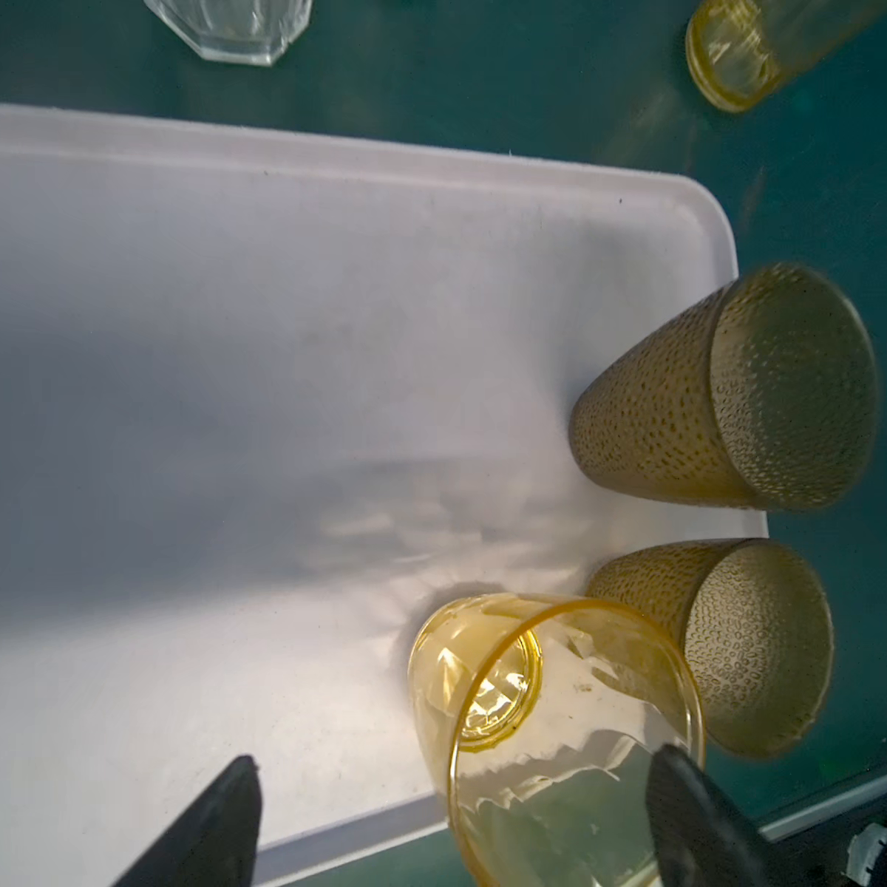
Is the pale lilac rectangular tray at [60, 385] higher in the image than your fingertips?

Yes.

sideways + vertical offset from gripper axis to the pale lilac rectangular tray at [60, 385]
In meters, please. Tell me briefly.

Go 0.141 m left and 0.034 m up.

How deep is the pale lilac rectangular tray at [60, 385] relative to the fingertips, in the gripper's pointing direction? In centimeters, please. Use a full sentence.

The forward distance from the fingertips along the tool axis to the pale lilac rectangular tray at [60, 385] is 11.0 cm.

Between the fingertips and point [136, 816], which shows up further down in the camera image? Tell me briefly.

Point [136, 816] is further down in the camera image.

